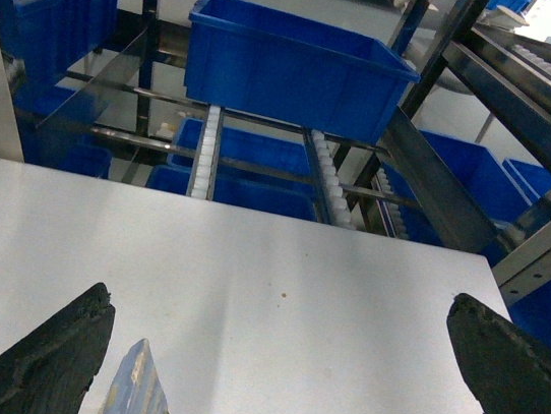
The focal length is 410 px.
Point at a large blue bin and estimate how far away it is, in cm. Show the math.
Position in the image: (262, 60)
Edges: (190, 42), (400, 96)
Apparent span = sqrt((400 - 190)^2 + (96 - 42)^2) = 217 px
True span ≈ 43.3 cm
Distance = focal length * true span / apparent span = 410 * 43.3 / 217 = 81.8 cm
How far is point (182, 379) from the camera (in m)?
0.34
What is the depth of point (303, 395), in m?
0.35
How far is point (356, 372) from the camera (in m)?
0.38
